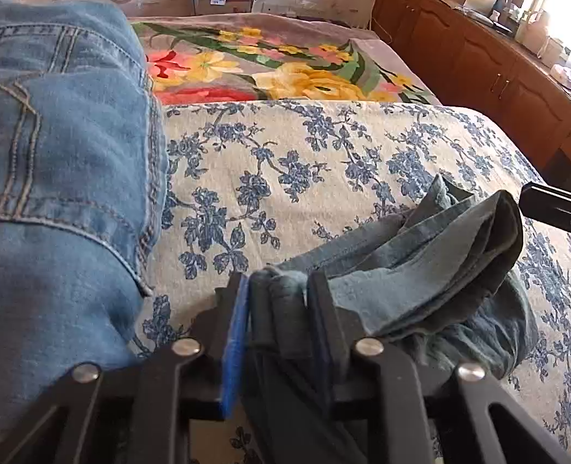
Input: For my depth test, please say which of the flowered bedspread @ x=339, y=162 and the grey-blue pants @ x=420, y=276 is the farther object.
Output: the flowered bedspread
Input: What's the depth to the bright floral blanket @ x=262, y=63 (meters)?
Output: 0.921 meters
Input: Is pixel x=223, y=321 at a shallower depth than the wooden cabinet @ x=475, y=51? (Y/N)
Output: Y
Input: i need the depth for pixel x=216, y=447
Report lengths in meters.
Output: 0.141 meters
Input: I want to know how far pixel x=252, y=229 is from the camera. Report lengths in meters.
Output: 0.223 meters
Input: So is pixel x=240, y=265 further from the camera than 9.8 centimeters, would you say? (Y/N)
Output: Y
